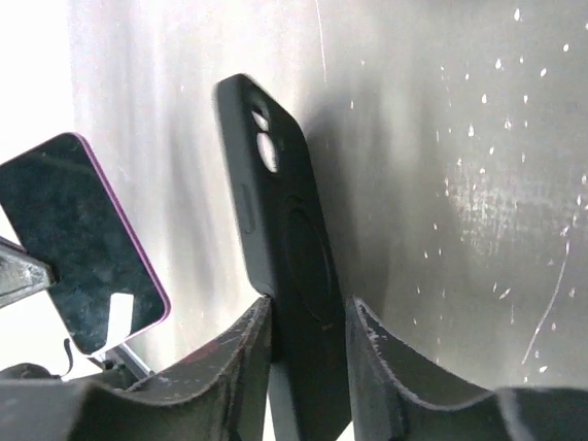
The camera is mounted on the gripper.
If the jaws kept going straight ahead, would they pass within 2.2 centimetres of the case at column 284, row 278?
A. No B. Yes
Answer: B
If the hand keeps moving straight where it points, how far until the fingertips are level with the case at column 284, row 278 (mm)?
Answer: 9 millimetres
